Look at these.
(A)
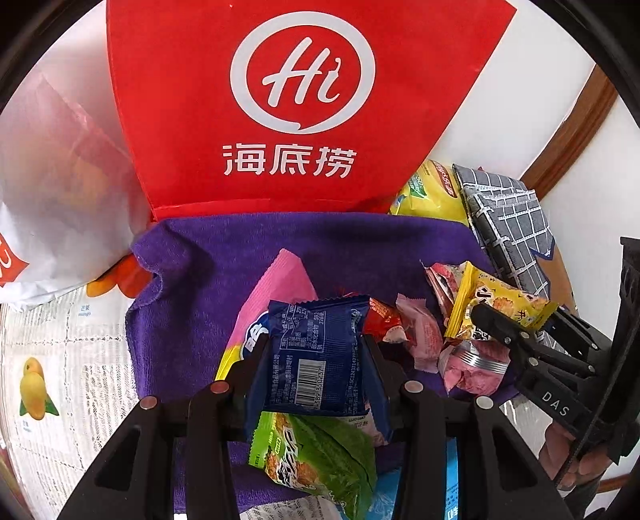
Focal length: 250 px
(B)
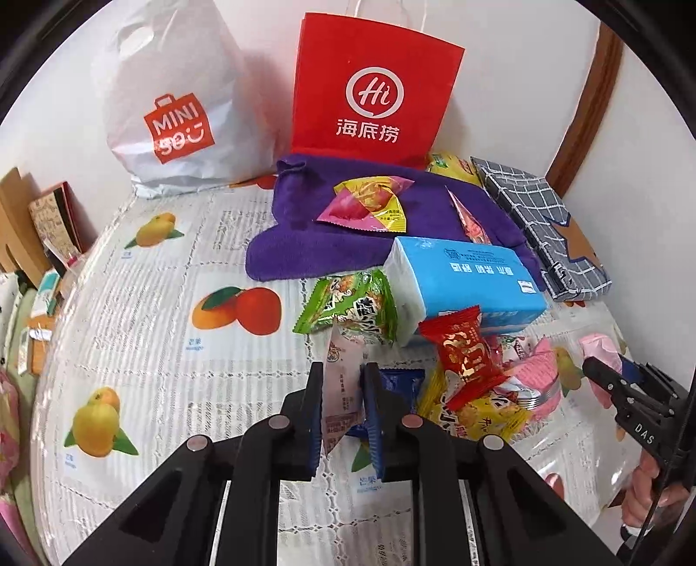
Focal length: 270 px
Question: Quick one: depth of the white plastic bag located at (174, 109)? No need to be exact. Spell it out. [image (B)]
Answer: Twenty-two centimetres

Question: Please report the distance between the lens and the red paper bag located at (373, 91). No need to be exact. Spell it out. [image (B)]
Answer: Twenty-nine centimetres

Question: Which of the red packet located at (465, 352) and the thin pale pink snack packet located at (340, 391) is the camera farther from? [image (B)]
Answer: The red packet

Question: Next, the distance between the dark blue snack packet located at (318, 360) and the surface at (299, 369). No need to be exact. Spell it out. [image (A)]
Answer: One centimetre

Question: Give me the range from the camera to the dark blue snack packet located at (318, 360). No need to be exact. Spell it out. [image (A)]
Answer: Eleven centimetres

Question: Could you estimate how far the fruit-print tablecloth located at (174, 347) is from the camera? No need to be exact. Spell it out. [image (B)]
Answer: Nineteen centimetres

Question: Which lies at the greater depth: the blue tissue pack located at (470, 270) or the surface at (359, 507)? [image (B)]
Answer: The blue tissue pack located at (470, 270)

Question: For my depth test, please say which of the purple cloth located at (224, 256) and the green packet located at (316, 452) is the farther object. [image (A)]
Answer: The purple cloth

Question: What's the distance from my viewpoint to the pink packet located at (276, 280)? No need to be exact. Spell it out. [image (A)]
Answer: Fifteen centimetres

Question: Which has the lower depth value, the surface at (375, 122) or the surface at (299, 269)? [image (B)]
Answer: The surface at (299, 269)

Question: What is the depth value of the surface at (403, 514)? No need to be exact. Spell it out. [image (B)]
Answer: Fourteen centimetres

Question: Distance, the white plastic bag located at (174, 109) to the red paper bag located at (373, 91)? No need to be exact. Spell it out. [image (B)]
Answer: Twenty-seven centimetres

